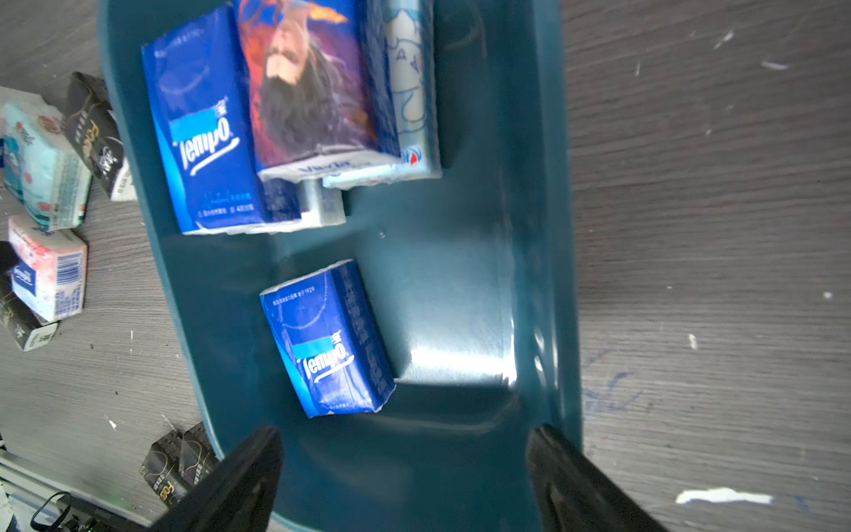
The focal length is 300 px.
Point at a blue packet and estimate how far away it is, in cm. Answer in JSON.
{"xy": [328, 341], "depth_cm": 15.3}
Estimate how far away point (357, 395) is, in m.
0.154
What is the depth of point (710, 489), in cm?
13.7
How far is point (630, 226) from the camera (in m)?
0.127
